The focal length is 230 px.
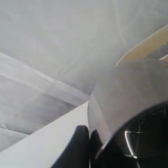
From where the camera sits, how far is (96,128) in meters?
0.109

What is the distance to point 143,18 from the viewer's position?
0.450m

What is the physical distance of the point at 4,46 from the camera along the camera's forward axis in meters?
0.447

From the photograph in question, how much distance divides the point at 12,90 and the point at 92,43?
22.1cm

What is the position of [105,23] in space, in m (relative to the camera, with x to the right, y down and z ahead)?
(0.042, -0.115, 0.444)

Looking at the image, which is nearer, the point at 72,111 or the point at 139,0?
the point at 139,0

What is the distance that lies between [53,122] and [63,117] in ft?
0.108

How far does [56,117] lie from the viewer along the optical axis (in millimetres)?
665

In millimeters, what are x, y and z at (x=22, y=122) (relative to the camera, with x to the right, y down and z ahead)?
(-169, 107, 656)

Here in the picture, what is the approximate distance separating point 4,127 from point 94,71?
0.306 m

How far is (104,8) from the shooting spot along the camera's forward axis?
0.417m

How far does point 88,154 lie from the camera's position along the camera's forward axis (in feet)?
0.313

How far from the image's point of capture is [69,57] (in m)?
0.499

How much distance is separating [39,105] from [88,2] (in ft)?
1.044

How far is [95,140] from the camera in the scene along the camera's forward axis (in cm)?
10.2

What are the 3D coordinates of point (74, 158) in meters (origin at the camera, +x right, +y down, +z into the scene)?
(-0.004, 0.027, 0.085)

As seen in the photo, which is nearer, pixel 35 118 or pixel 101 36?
pixel 101 36

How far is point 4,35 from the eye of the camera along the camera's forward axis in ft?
1.407

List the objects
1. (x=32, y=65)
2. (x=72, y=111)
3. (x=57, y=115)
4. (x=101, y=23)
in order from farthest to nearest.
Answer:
(x=57, y=115) → (x=72, y=111) → (x=32, y=65) → (x=101, y=23)

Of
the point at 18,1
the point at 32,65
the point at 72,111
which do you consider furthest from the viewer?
the point at 72,111

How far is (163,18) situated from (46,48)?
0.238m

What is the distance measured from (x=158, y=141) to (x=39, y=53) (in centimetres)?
35.0

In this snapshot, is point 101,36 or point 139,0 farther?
point 101,36
